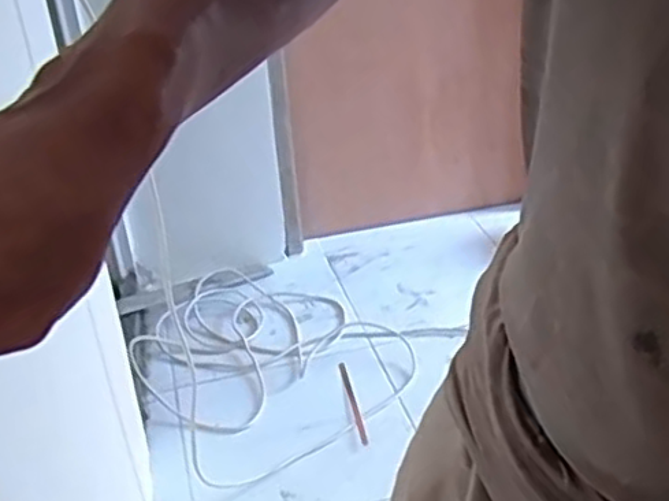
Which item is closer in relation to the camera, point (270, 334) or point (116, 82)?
point (116, 82)

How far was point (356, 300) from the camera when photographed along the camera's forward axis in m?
2.31

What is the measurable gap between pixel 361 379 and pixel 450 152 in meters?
1.00

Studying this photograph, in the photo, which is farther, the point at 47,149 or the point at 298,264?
the point at 298,264

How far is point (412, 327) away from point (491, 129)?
2.811ft

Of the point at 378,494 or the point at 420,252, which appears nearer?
the point at 378,494

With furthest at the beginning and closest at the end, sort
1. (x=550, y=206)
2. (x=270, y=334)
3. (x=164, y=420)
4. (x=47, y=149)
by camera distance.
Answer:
(x=270, y=334) > (x=164, y=420) > (x=550, y=206) > (x=47, y=149)

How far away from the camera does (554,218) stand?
0.37m

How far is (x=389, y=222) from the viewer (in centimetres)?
271.7

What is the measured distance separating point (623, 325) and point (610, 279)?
0.02m

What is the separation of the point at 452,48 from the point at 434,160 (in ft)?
1.22

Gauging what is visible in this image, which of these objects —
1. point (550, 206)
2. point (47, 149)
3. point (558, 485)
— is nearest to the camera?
point (47, 149)

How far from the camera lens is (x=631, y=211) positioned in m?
0.31

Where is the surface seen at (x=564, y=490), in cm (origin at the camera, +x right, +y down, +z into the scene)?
(13.0, 13.5, 46.1)

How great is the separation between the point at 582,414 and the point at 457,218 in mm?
2303

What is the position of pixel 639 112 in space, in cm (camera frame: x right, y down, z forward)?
(10.6, -4.8, 28.3)

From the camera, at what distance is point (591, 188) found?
32.6 centimetres

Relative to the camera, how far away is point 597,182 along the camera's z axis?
0.32 m

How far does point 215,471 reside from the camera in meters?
1.73

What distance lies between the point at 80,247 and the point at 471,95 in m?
2.44

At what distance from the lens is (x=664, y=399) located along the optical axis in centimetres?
34.5

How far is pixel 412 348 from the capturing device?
206.8cm

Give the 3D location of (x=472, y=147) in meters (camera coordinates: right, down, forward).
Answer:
(0.459, -0.343, 2.701)
